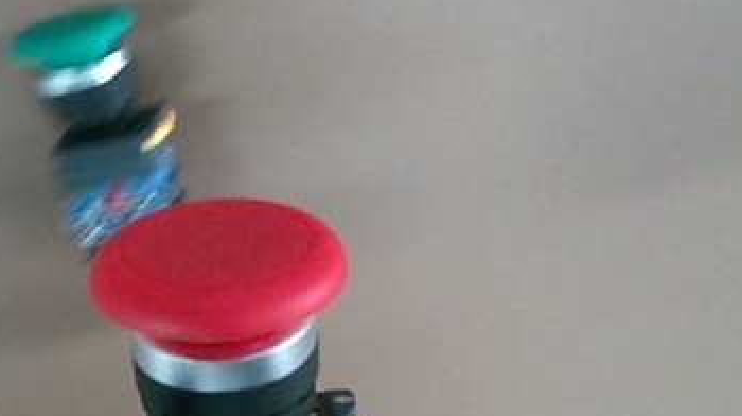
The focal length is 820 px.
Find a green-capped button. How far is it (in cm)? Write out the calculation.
Location: (75, 39)
Edge pixels: (12, 50), (129, 29)
Span in pixels = √((129 - 12)² + (50 - 29)²) = 119 px
True span ≈ 3.7 cm
Distance = focal length × true span / span in pixels = 820 × 3.7 / 119 = 25.5 cm
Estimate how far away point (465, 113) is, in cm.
29.9
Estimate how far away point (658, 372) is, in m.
0.35
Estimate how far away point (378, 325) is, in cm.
33.2
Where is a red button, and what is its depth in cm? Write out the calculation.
Location: (217, 279)
Edge pixels: (90, 279), (344, 279)
Span in pixels = 344 - 90 = 254 px
True span ≈ 4.0 cm
Distance = focal length × true span / span in pixels = 820 × 4.0 / 254 = 12.9 cm
